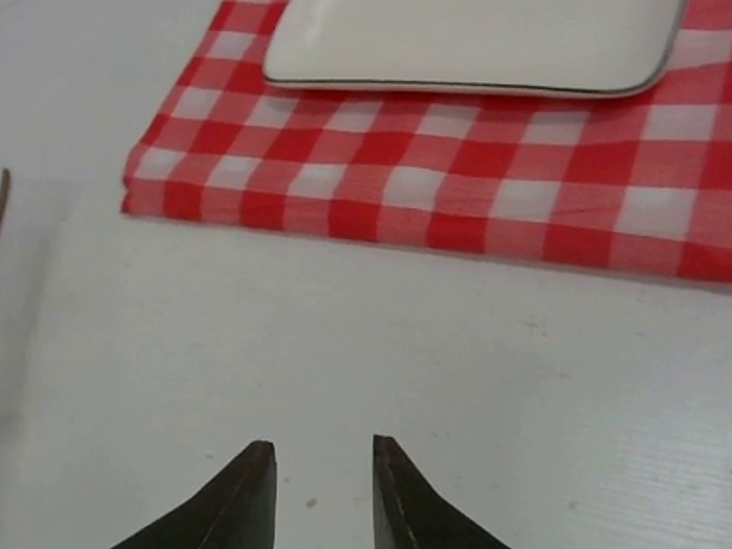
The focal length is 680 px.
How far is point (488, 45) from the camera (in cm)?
41.8
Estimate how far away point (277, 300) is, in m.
0.413
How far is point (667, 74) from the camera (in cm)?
36.1
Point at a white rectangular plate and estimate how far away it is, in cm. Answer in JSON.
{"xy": [464, 19], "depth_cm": 44.2}
